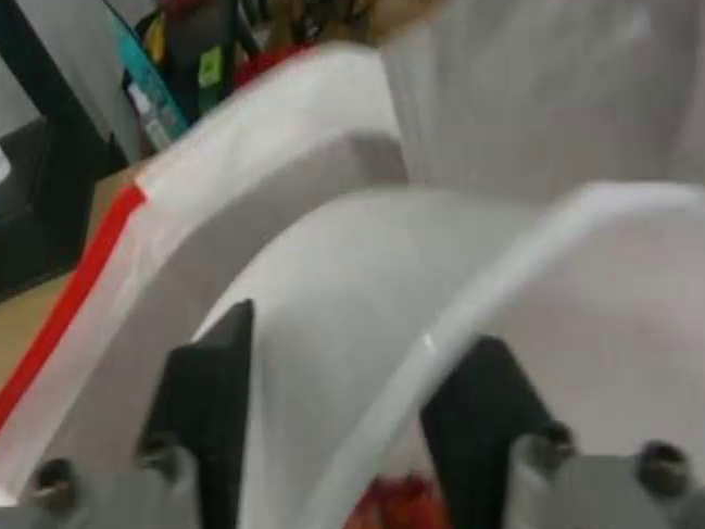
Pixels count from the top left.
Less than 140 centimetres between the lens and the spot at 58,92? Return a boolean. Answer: True
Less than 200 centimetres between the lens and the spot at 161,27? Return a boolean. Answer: True
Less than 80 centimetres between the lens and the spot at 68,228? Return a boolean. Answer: True
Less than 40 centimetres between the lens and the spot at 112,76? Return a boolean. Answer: False
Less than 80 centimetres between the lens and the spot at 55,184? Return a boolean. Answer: True
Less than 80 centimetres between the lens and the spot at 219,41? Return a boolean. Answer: False
